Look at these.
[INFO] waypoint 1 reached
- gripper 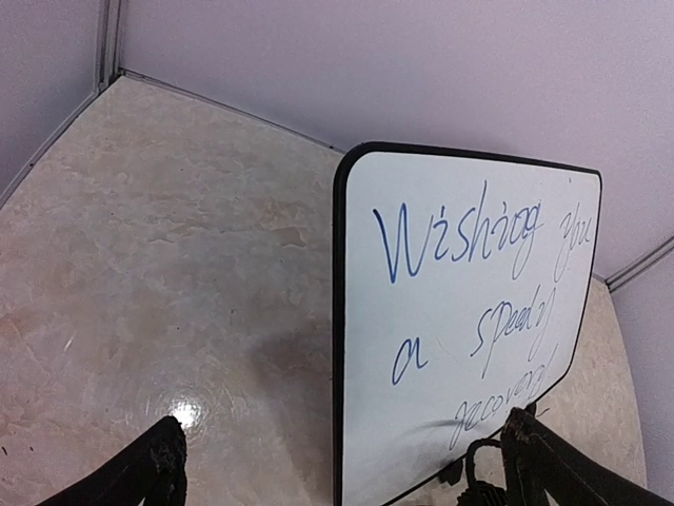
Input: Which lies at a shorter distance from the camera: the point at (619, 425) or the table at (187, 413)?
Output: table at (187, 413)
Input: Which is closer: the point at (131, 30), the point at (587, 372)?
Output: point at (131, 30)
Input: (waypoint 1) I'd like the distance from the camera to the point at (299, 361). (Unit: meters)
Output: 0.35
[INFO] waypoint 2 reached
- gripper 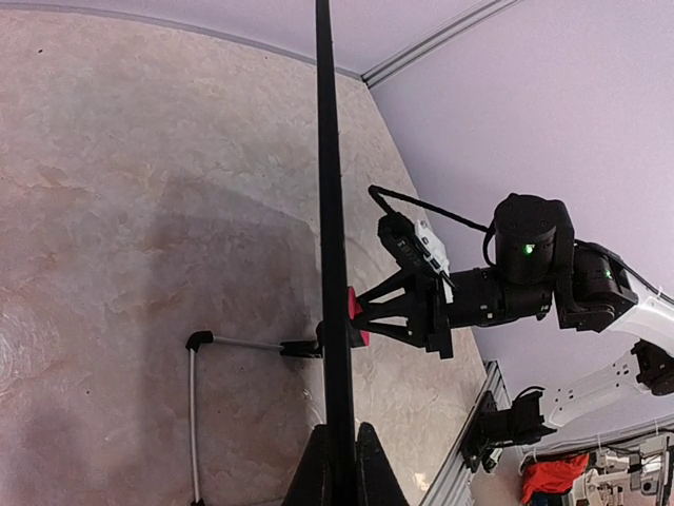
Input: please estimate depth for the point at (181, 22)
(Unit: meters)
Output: 0.40
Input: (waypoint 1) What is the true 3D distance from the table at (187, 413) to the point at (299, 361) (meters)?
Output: 0.12
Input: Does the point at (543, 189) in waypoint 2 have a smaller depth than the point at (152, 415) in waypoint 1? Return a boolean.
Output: False
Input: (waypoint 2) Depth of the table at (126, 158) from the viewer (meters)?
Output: 0.29
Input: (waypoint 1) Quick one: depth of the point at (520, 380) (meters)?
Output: 0.36
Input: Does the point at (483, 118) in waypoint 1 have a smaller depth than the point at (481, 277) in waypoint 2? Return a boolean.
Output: False
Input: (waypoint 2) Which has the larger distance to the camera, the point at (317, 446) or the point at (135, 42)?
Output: point at (135, 42)
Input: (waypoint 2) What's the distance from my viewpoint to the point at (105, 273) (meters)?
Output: 0.25
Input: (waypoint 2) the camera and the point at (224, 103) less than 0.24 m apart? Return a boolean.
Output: False
